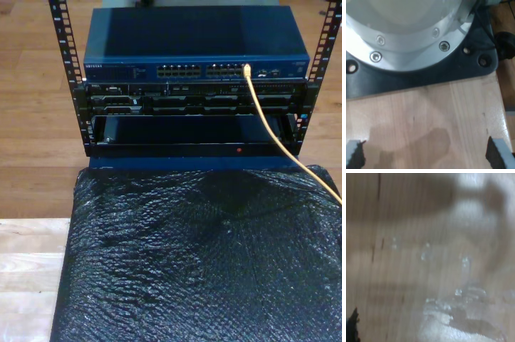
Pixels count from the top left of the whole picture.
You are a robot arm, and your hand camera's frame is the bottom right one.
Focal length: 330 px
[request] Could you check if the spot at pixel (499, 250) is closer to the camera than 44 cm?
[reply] Yes.
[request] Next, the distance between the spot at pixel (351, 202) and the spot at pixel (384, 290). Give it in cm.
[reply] 5.6 cm.
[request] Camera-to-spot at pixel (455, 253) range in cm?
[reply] 20.0 cm.
